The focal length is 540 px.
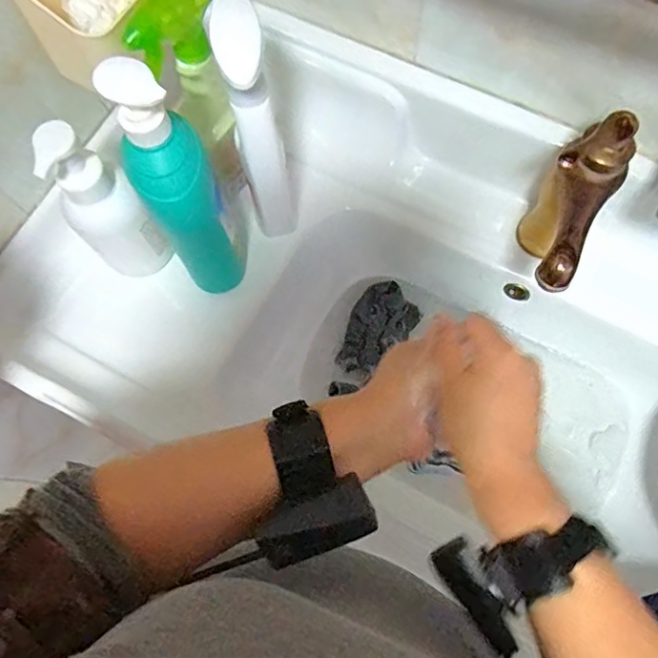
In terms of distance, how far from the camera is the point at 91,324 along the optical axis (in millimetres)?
644

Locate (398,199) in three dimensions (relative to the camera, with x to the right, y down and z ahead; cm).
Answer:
(8.3, -15.5, 65.2)

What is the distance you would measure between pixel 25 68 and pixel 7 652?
1.686 feet

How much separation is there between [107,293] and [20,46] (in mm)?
259

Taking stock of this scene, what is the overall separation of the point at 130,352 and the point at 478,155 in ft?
1.559

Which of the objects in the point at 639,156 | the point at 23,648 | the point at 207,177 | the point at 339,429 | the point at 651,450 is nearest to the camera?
the point at 23,648

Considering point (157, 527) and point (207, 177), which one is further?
point (207, 177)

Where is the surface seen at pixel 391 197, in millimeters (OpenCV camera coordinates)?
(75, -157, 653)

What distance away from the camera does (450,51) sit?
1.821 feet

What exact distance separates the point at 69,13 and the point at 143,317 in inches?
12.60

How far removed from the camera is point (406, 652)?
0.777 feet

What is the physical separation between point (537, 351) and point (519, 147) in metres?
0.251

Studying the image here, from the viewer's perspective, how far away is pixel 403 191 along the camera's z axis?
0.648 metres

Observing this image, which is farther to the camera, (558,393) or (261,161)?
(558,393)

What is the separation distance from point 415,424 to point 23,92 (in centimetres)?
49.3

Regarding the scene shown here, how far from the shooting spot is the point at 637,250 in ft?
2.004

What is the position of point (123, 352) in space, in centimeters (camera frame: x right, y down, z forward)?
(-25.2, 2.9, 66.6)

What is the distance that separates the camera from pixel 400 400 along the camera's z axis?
14.21 inches

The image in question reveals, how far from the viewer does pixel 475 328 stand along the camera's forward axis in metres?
0.380

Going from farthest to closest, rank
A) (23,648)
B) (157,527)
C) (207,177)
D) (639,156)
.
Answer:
1. (639,156)
2. (207,177)
3. (157,527)
4. (23,648)

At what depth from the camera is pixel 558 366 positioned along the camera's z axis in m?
0.684

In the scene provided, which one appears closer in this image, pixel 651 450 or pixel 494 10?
pixel 494 10

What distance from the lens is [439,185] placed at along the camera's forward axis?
63.9cm
